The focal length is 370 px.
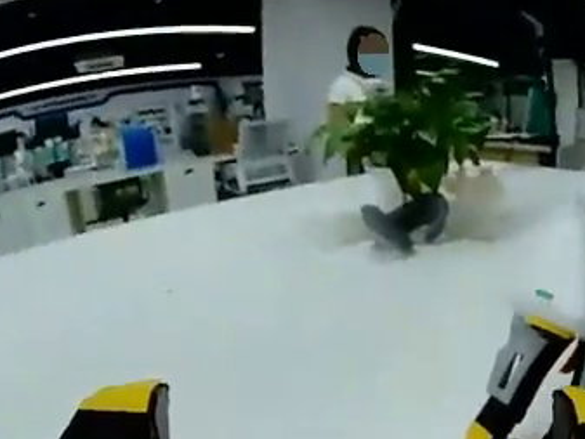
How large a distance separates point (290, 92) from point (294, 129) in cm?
35.3

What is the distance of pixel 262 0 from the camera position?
351.9 cm

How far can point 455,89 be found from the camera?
0.69m

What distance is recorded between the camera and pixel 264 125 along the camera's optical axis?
2726 mm

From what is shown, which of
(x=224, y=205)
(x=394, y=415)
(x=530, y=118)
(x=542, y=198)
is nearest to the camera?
(x=394, y=415)

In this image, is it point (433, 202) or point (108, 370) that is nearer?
point (108, 370)

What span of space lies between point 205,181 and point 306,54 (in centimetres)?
139.6

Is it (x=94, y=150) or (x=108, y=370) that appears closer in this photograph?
(x=108, y=370)

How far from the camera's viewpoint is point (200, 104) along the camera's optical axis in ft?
16.57

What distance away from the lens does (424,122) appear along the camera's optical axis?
2.094 ft

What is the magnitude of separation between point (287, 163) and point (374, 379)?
263.3 cm

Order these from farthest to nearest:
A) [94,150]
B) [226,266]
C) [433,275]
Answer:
1. [94,150]
2. [226,266]
3. [433,275]

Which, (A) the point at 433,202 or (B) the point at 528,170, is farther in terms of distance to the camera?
(B) the point at 528,170

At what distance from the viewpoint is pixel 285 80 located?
3375 mm

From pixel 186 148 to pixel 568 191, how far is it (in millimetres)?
3145

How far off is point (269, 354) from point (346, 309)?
0.13m

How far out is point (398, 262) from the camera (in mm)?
586

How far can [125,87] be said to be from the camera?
16.268 feet

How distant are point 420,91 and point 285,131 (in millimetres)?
2182

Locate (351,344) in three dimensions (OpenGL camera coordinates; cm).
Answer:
(6.2, -14.0, -38.9)

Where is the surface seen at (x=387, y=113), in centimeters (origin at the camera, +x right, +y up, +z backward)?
(18.6, 21.2, -69.3)

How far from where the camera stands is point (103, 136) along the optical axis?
4.53 meters

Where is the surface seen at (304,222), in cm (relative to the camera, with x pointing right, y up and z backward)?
(2.8, -0.8, -85.9)
